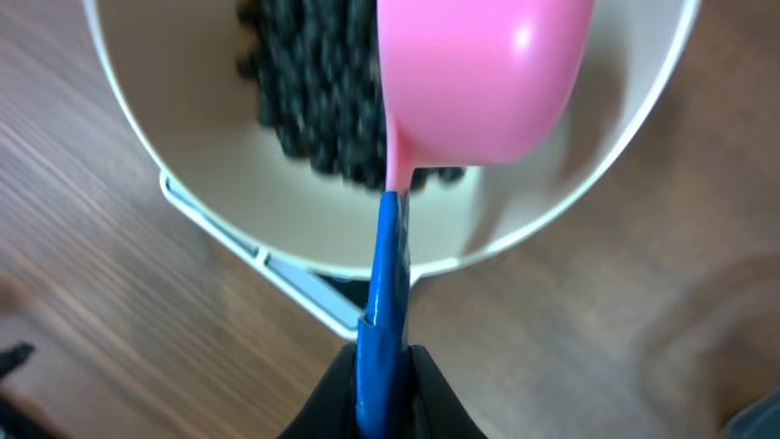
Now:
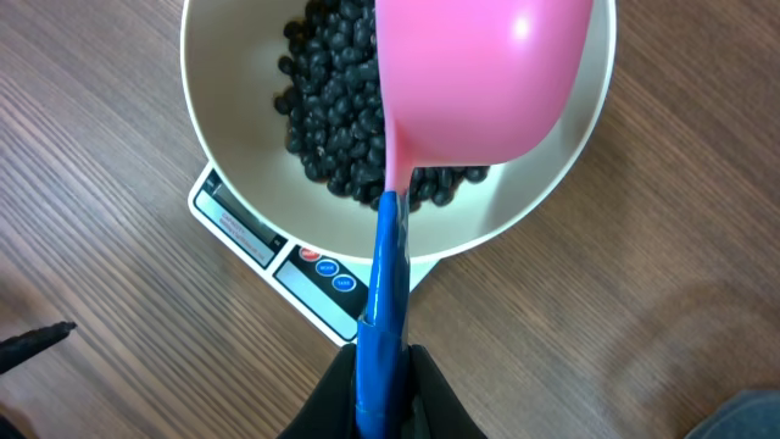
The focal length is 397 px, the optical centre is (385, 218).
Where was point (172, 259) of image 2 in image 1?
[155, 247]
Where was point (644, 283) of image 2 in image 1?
[690, 255]
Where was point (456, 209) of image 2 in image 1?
[468, 189]
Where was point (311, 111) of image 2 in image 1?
[283, 71]
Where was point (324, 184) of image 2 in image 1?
[307, 161]
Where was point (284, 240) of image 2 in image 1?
hidden
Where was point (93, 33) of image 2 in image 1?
out of view
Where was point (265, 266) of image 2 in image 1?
[254, 254]
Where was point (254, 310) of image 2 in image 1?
[249, 298]
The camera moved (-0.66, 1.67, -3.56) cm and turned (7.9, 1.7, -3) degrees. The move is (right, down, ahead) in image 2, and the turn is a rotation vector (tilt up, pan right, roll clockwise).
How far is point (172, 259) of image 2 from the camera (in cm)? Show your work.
Match in image 1: (155, 247)
Lens distortion: small
Without the rotation = (155, 247) rotated by (-7.9, -1.7, 3) degrees = (132, 291)
Shift in x = 132 - 172 = -40 px
Pixels from centre = 132 - 385 = -253 px
Depth = (focal length * move right - pixels from centre * move ahead) / shift = (397 * (-0.66) - (-253) * (-3.56)) / (-40) = (-262.02 - 900.68) / (-40) = -1162.7 / (-40) = 29.1 cm
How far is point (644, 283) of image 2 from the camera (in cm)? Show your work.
Match in image 1: (690, 255)
Lens distortion: small
Without the rotation = (690, 255) rotated by (-7.9, -1.7, 3) degrees = (675, 326)
Shift in y = 326 - 283 = 43 px
Pixels from centre = 326 - 218 = 108 px
Depth = (focal length * move down - pixels from centre * move ahead) / shift = (397 * 1.67 - 108 * (-3.56)) / 43 = (662.99 - (-384.48)) / 43 = 1047.47 / 43 = 24.4 cm
